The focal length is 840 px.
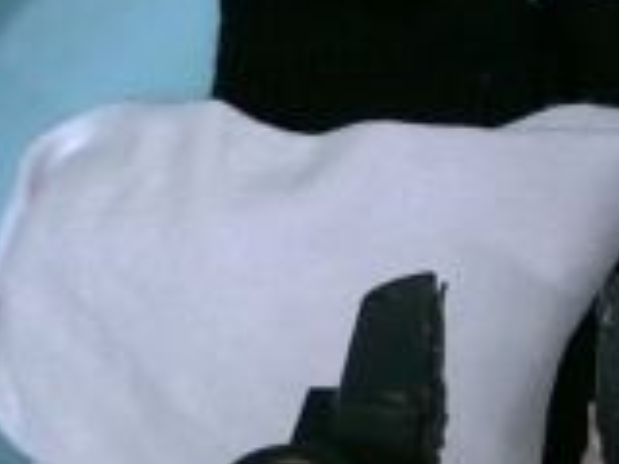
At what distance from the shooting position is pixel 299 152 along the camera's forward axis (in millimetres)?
160

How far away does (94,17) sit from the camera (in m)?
0.231

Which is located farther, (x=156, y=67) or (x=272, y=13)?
(x=156, y=67)

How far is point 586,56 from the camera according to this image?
0.154 metres

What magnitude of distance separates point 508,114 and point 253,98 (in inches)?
2.18

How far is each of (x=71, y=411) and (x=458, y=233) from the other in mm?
90

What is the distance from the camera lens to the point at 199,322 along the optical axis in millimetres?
155

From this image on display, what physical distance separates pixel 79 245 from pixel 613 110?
0.347 ft

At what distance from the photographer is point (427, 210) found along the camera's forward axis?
0.471 ft

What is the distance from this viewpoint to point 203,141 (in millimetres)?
171

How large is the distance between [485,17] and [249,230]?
0.222ft

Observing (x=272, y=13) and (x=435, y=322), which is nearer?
(x=435, y=322)

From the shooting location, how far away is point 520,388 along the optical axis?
0.423 feet

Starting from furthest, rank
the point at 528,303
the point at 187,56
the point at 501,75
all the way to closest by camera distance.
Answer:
the point at 187,56 > the point at 501,75 > the point at 528,303

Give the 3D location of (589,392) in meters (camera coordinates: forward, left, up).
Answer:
(0.136, -0.048, -0.027)

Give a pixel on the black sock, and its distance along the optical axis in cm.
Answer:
[404, 1], 18.2 cm

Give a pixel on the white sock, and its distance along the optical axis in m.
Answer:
(249, 291), 0.150 m

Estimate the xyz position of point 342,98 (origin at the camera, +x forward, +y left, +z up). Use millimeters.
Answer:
(177, -8, 27)

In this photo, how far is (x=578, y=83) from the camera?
15.3 cm
